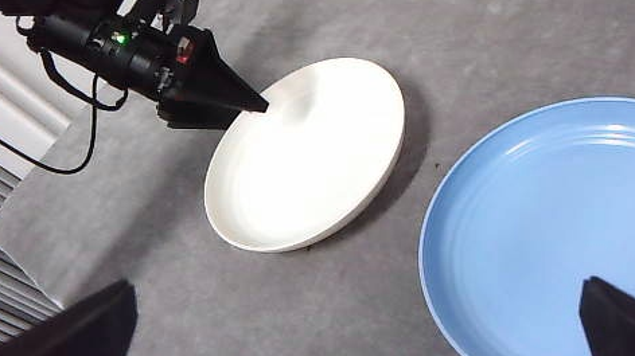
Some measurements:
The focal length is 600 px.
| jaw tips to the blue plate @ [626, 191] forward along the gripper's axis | 9.5 in |
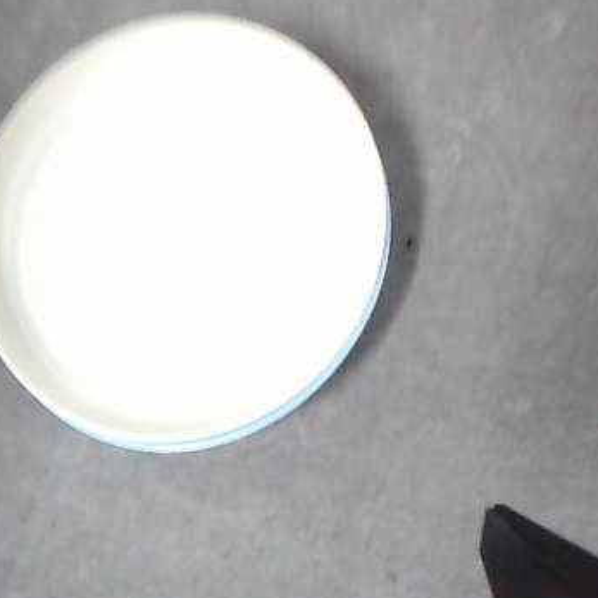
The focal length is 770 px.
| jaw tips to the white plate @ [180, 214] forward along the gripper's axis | 11.2 in |
